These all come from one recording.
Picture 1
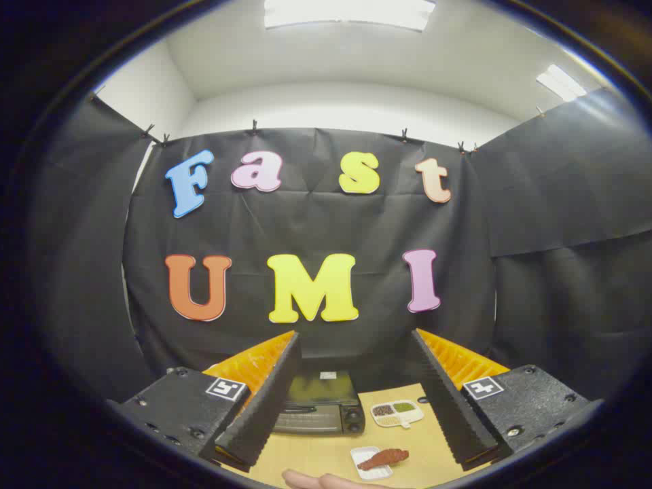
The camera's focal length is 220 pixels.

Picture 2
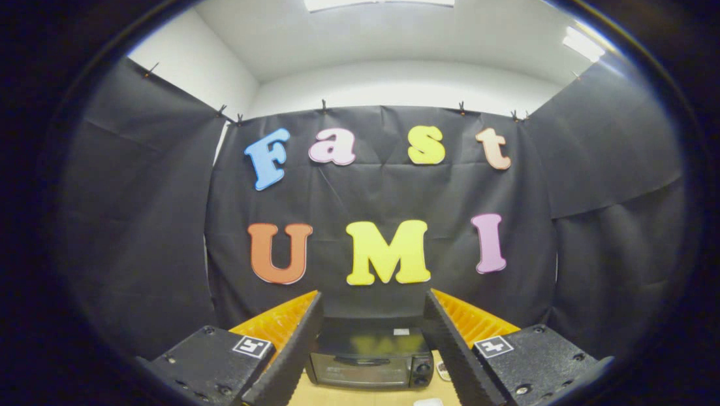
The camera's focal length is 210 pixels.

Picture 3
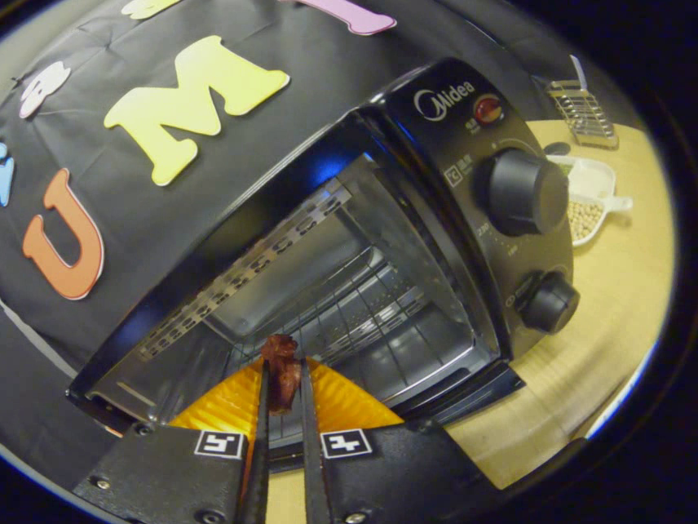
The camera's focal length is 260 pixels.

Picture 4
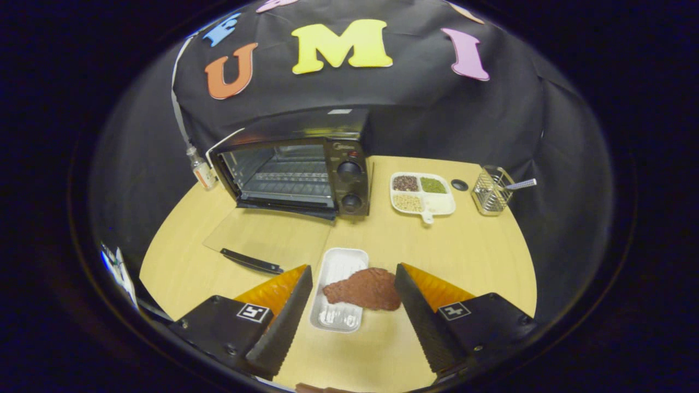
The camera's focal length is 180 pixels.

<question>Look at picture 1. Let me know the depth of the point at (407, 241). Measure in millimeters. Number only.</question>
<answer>896</answer>
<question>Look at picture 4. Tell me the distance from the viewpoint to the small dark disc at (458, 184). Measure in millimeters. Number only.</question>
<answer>459</answer>
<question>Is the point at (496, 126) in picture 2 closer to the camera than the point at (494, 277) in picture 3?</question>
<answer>No</answer>
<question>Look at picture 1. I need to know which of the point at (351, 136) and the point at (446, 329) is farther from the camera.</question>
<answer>point at (351, 136)</answer>
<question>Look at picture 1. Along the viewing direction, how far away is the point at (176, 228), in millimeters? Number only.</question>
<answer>808</answer>
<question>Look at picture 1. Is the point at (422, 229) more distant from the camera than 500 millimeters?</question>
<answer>Yes</answer>
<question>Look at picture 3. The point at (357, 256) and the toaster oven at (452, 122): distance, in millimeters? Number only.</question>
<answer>274</answer>
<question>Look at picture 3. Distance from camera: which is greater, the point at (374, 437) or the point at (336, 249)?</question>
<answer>point at (336, 249)</answer>
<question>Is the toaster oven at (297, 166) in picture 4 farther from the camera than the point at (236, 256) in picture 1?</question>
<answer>No</answer>
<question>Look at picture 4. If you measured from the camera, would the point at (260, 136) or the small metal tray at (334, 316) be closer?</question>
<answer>small metal tray at (334, 316)</answer>
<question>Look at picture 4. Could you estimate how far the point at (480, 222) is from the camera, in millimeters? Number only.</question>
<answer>346</answer>
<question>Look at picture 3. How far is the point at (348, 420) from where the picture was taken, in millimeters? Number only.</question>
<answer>83</answer>
